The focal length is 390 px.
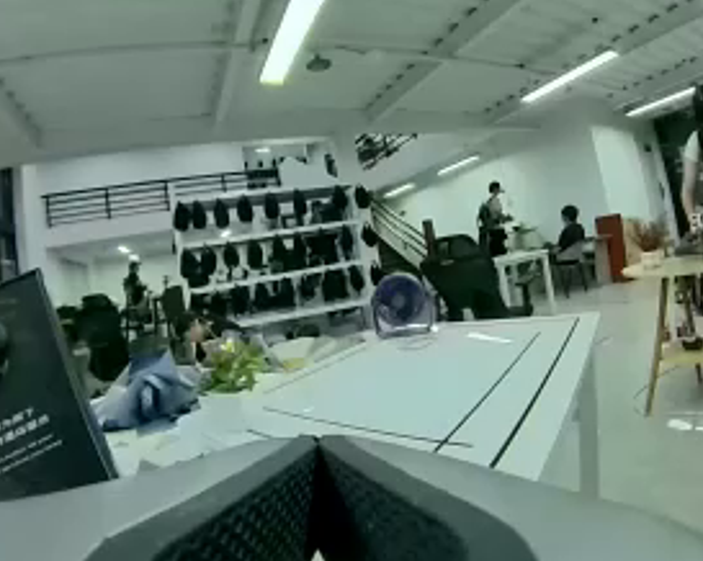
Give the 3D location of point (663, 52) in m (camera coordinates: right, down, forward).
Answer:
(3.799, -2.624, 3.546)

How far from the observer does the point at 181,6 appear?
2037 millimetres

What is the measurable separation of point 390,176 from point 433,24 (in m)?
2.292

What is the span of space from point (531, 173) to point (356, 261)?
8.799 feet

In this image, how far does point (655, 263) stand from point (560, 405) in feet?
5.597

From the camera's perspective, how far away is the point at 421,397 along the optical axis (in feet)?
2.055

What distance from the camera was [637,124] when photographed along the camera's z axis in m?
4.685

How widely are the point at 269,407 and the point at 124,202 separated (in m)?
4.767

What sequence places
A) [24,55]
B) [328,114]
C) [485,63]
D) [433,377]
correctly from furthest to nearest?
[328,114]
[485,63]
[24,55]
[433,377]

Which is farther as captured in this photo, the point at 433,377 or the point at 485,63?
the point at 485,63

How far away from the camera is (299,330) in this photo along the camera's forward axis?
388.9cm

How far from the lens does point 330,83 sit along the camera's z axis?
142.60 inches

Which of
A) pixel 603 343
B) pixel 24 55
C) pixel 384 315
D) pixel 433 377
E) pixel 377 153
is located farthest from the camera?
pixel 377 153

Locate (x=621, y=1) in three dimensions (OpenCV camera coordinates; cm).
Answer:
(249.7, -244.7, 263.2)

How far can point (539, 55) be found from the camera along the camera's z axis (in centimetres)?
360.0

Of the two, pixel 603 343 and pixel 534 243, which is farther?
pixel 534 243

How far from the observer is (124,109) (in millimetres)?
3155

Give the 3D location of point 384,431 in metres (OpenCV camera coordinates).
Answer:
(0.047, 0.209, 0.529)

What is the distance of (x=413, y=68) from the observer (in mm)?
3554

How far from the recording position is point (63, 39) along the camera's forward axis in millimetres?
1961

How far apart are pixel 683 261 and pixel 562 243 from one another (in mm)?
3220

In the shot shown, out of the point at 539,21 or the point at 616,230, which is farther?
the point at 616,230

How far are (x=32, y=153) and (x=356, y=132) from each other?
11.576 feet
